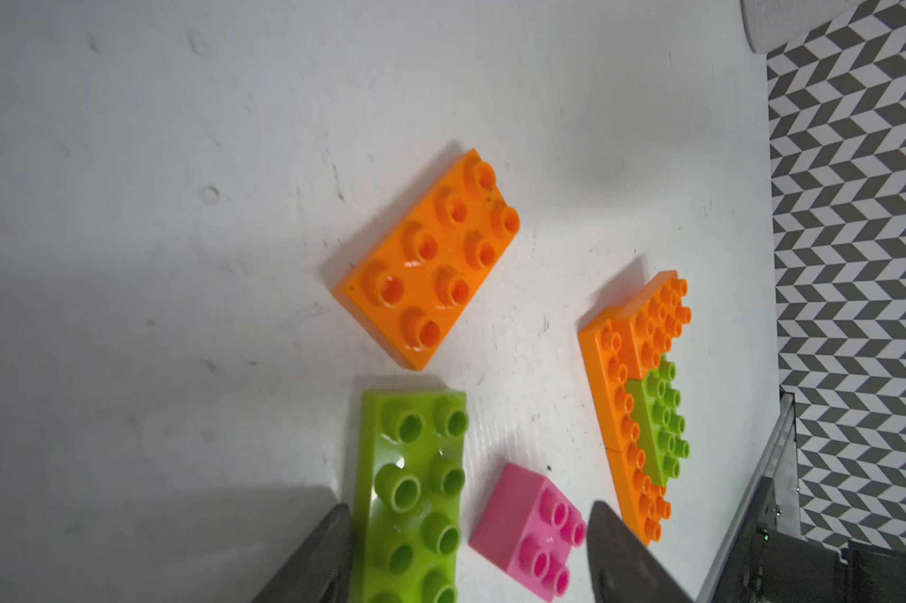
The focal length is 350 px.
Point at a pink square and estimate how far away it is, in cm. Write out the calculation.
Pixel: (526, 522)
Edge pixels: (484, 510), (571, 551)
Size in the image = √((571 - 484)² + (551 - 510)²) = 96 px
Physical size ≈ 3.4 cm
Distance = focal length × physical size / size in the image = 350 × 3.4 / 96 = 12.4 cm
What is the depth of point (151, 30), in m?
0.069
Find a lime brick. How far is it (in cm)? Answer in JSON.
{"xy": [416, 490], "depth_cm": 9.2}
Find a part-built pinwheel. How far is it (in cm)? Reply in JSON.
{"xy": [619, 388], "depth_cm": 17.4}
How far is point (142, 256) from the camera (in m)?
0.069
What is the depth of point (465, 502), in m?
0.122
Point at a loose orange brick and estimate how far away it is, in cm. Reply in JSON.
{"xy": [429, 259], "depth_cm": 9.9}
